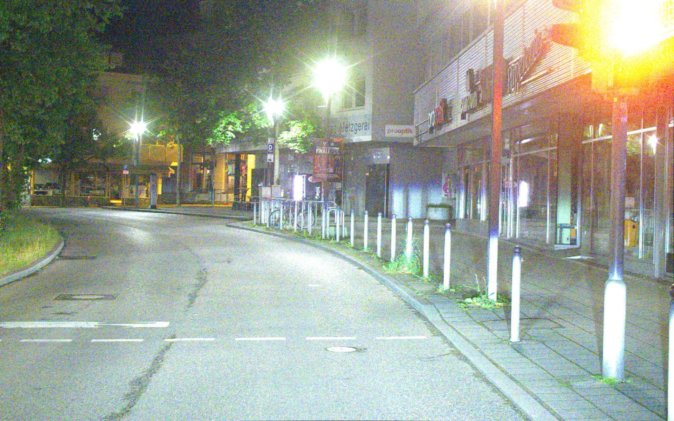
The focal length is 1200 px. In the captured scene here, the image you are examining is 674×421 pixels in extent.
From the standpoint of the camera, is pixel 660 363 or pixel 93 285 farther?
pixel 93 285

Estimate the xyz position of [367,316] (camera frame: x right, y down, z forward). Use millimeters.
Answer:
(388, 1289, 14135)

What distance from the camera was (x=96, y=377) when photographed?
9.71m

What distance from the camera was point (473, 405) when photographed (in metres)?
8.51

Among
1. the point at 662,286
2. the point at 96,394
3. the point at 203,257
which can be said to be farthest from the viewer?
the point at 203,257

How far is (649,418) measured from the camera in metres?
7.77

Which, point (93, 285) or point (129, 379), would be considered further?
point (93, 285)

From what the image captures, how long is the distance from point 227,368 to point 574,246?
1728 cm

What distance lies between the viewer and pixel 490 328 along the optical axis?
12636mm

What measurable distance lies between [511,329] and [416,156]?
129 feet

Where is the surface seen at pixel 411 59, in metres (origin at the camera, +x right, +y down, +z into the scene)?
(3.26, -6.20, 51.01)

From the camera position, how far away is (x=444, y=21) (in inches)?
1498

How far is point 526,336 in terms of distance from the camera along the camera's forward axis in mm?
11273

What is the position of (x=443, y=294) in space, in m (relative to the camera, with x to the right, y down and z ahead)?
(1.45, 1.16, 16.00)

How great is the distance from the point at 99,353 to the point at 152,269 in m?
11.2

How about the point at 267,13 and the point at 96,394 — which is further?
the point at 267,13

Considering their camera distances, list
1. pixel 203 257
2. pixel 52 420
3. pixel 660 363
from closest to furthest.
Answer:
1. pixel 52 420
2. pixel 660 363
3. pixel 203 257

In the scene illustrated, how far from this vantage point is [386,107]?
50.6 metres

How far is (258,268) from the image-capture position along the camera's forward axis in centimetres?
2251

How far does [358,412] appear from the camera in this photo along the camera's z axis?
27.0 ft

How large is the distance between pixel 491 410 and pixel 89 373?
11.6 ft

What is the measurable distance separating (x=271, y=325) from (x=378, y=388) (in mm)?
4157

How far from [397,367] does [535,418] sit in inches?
101
